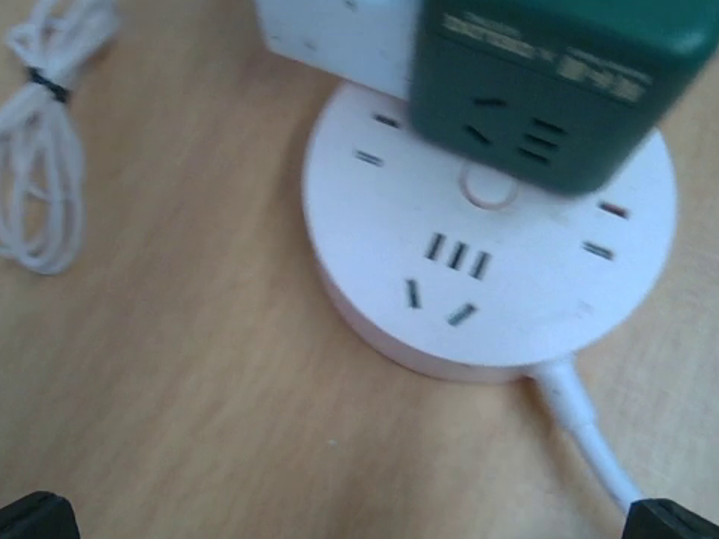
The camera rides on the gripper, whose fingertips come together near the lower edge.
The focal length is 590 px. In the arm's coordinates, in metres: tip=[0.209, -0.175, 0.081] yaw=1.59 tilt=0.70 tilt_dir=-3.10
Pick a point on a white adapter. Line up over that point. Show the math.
White adapter: at (470, 273)
Going straight down, the gripper lands at: (357, 503)
Error right in the image ≈ 0.029 m
Error up in the image ≈ 0.060 m
Image right, in the arm's axes = (cos(yaw), sin(yaw)) = (cos(1.59), sin(1.59)) = (-0.019, 1.000)
Image up, in the arm's axes = (-sin(yaw), cos(yaw)) = (-1.000, -0.019)
Move = error right · image right + error up · image up = 0.029 · (-0.019, 1.000) + 0.060 · (-1.000, -0.019) = (-0.061, 0.028) m
New position = tip + move = (0.209, -0.175) + (-0.061, 0.028) = (0.148, -0.147) m
Distance to move = √((-0.061)² + 0.028²) = 0.067 m
Lined up before moving (within 0.02 m)? 0.067 ≥ 0.02, so no
